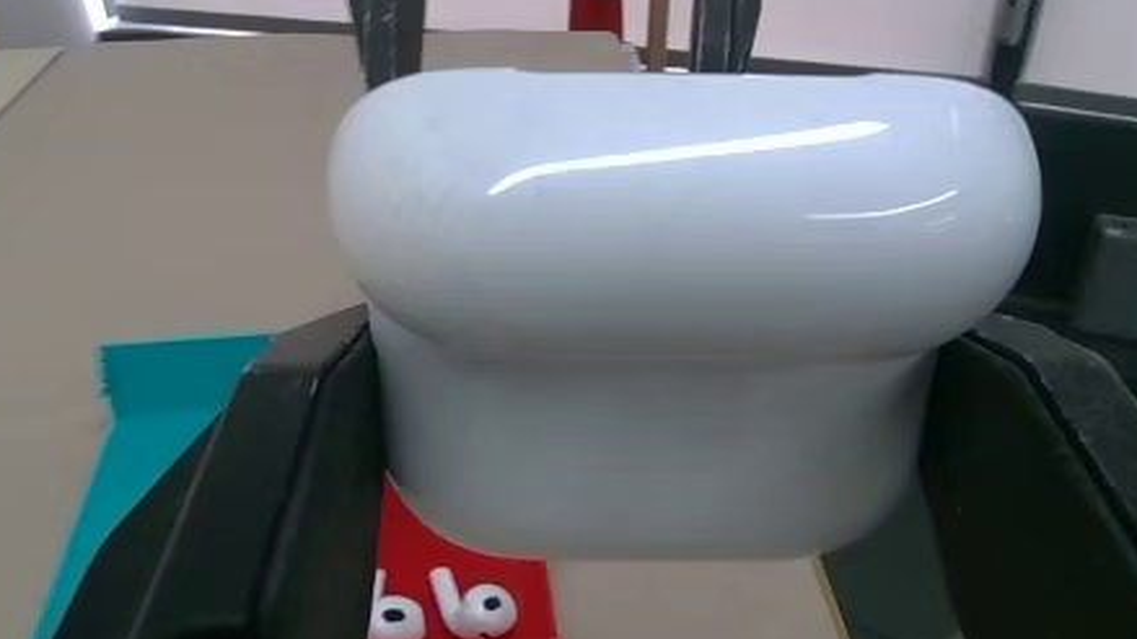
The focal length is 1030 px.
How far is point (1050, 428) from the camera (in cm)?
7.2
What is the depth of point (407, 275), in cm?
7.8
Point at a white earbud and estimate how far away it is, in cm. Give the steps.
Pixel: (480, 614)
Endpoints: (433, 596), (514, 625)
Apparent span = sqrt((514 - 433)^2 + (625 - 596)^2) = 86 px
True span ≈ 2.4 cm
Depth = focal length * true span / apparent span = 1030 * 2.4 / 86 = 28.7 cm
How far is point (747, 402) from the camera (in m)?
0.087
